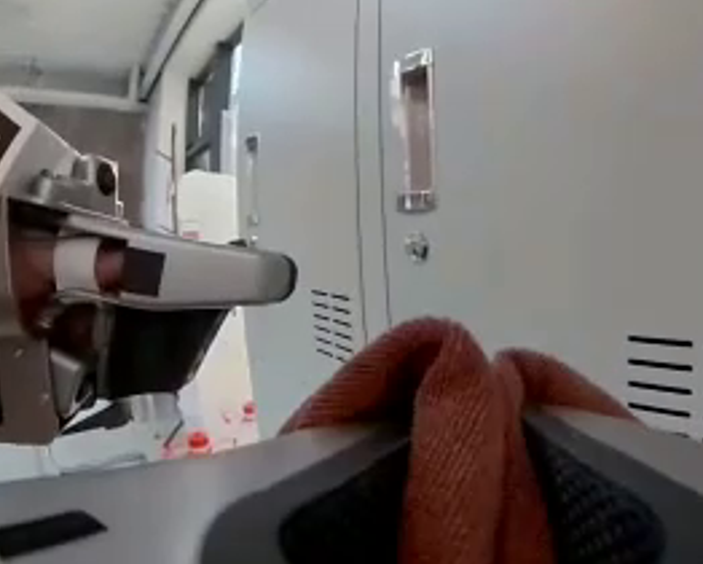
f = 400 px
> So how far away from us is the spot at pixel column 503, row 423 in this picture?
About 8.4 cm from the camera.
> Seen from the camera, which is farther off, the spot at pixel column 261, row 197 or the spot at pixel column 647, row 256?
The more distant is the spot at pixel column 261, row 197.
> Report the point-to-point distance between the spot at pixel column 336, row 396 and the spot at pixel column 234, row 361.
Approximately 157.5 cm.
